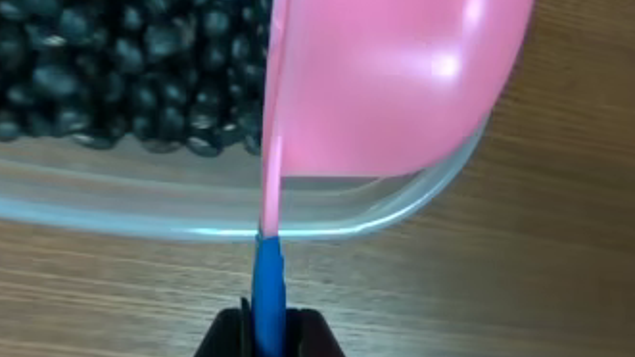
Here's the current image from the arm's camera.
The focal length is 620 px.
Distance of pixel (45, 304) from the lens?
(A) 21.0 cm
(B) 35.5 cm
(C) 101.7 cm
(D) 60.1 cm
A
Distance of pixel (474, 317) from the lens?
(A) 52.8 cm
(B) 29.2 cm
B
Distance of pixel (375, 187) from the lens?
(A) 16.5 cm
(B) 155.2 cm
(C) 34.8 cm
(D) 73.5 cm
A
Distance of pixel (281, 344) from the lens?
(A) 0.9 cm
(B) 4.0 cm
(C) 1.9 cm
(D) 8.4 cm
D
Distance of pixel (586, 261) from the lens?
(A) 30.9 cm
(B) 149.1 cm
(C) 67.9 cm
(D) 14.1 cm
A
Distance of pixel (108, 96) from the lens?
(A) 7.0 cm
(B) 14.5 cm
B
